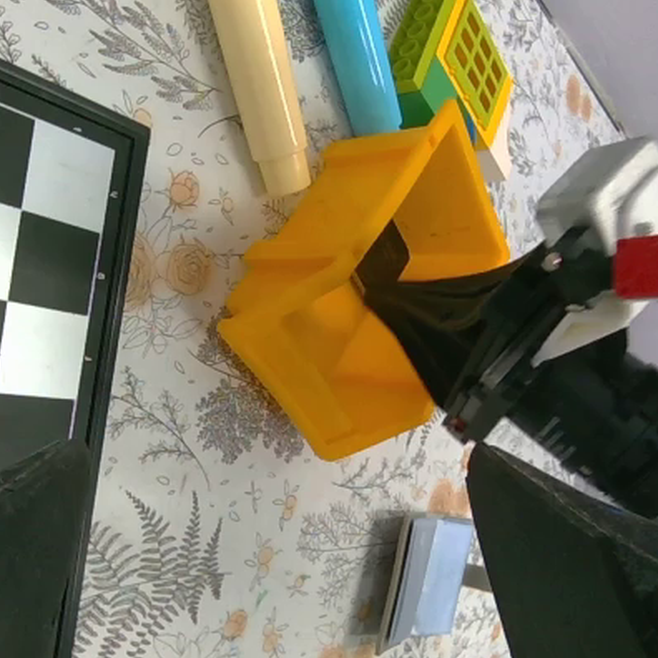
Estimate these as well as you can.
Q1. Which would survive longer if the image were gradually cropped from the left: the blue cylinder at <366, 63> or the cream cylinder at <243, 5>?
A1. the blue cylinder

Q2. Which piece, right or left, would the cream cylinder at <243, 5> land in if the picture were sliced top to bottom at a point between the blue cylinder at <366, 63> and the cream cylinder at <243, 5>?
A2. left

